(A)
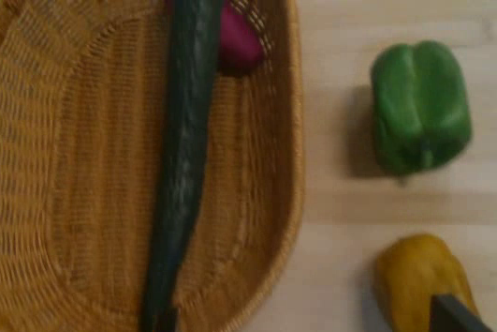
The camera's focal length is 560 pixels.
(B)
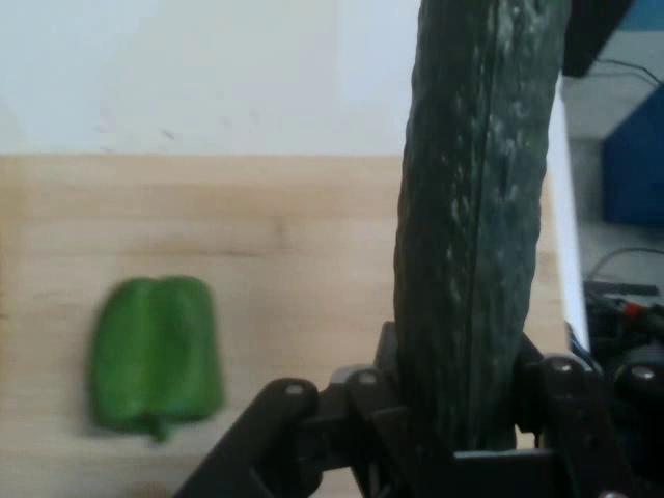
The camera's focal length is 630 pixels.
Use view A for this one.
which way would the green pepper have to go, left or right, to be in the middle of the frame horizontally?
Left.
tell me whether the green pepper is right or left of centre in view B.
Left.
